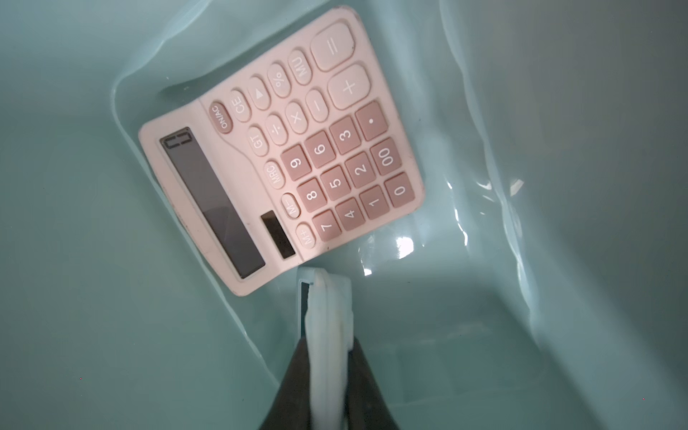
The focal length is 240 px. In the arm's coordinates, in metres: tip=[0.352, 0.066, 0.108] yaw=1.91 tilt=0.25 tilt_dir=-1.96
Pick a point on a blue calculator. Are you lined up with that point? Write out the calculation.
Blue calculator: at (328, 305)
Going straight down, the gripper lands at: (354, 244)
Offset right in the image ≈ 0.000 m
Offset up in the image ≈ 0.025 m (as if seen from straight overhead; perspective puts the point's pixel below the landing spot)
Image right, in the arm's axes = (cos(yaw), sin(yaw)) = (cos(1.91), sin(1.91)) = (-0.333, 0.943)
Image up, in the arm's axes = (-sin(yaw), cos(yaw)) = (-0.943, -0.333)
Move = offset right × image right + offset up × image up = 0.000 × (-0.333, 0.943) + 0.025 × (-0.943, -0.333) = (-0.024, -0.008) m
Goal = tip + move = (0.352, 0.066) + (-0.024, -0.008) = (0.328, 0.058) m
Length of the move = √((-0.024)² + (-0.008)²) = 0.025 m
Lined up (within 0.02 m)? 0.025 ≥ 0.02, so no
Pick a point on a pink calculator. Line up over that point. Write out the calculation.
Pink calculator: at (282, 156)
Going straight down, the gripper lands at: (354, 244)
Offset right in the image ≈ -0.043 m
Offset up in the image ≈ 0.063 m
Image right, in the arm's axes = (cos(yaw), sin(yaw)) = (cos(1.91), sin(1.91)) = (-0.333, 0.943)
Image up, in the arm's axes = (-sin(yaw), cos(yaw)) = (-0.943, -0.333)
Move = offset right × image right + offset up × image up = -0.043 × (-0.333, 0.943) + 0.063 × (-0.943, -0.333) = (-0.045, -0.062) m
Goal = tip + move = (0.352, 0.066) + (-0.045, -0.062) = (0.307, 0.004) m
Length of the move = √((-0.045)² + (-0.062)²) = 0.077 m
Lined up already (within 0.02 m)? 0.077 ≥ 0.02, so no
